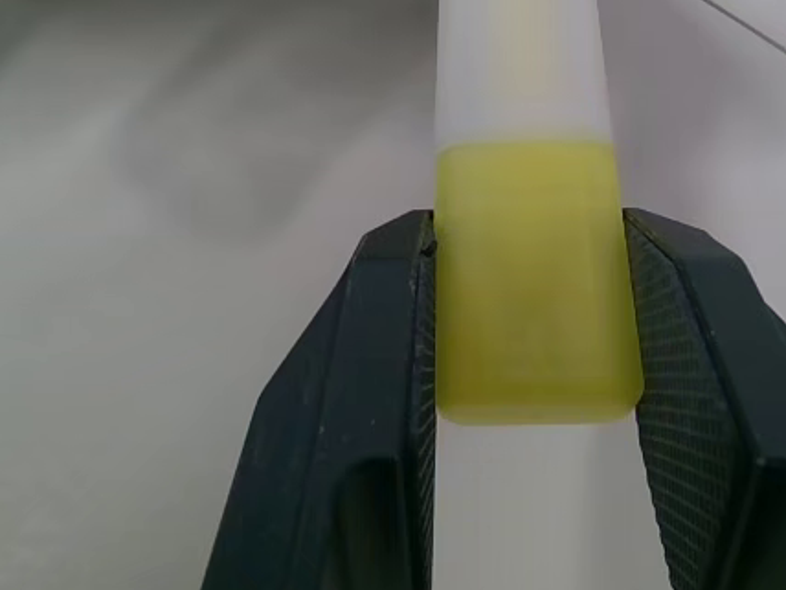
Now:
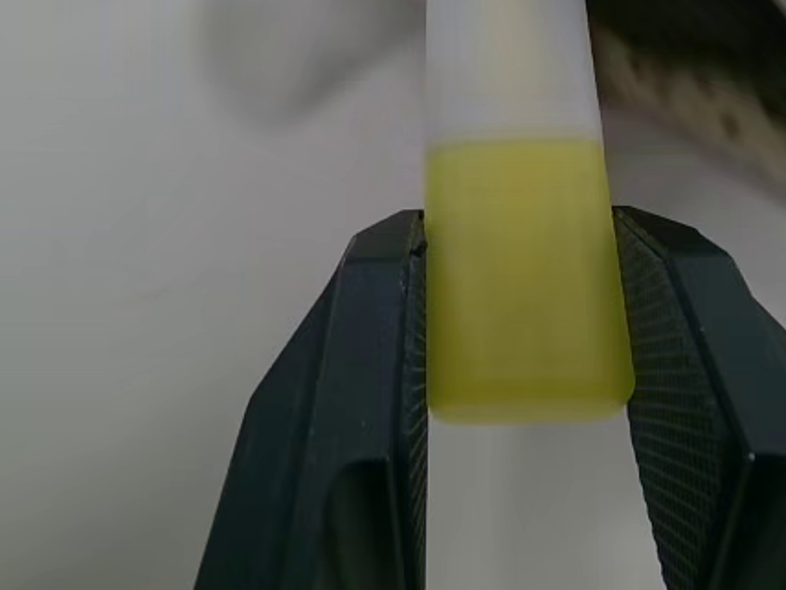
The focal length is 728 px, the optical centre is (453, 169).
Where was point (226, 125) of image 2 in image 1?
out of view
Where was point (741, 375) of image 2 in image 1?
on the gripper
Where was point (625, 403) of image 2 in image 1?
on the gripper
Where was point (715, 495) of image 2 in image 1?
on the gripper
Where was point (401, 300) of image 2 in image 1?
on the gripper
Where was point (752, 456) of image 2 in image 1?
on the gripper
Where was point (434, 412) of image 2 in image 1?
on the gripper
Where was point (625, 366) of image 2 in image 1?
on the gripper
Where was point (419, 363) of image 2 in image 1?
on the gripper
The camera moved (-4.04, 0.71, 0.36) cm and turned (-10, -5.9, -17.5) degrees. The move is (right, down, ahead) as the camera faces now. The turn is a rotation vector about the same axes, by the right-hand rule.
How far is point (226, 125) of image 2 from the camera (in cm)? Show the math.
Same point in image 1: out of view, so can't triangulate
Depth ≈ 16.6 cm
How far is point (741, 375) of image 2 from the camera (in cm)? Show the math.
Same point in image 1: it moves with the camera, so can't triangulate
Depth ≈ 6.3 cm
